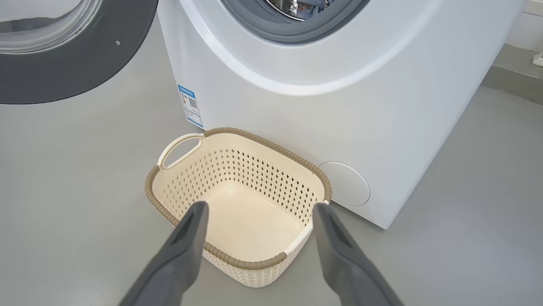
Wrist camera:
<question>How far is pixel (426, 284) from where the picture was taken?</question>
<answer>Around 43.4 cm</answer>
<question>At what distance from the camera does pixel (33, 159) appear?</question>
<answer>Around 63.9 cm</answer>
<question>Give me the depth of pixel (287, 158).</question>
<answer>Around 47.2 cm</answer>
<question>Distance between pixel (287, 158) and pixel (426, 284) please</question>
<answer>Around 30.6 cm</answer>
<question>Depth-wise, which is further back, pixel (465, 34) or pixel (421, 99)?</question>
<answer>Pixel (421, 99)</answer>
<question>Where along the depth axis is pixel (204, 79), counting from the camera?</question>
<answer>Around 55.8 cm</answer>
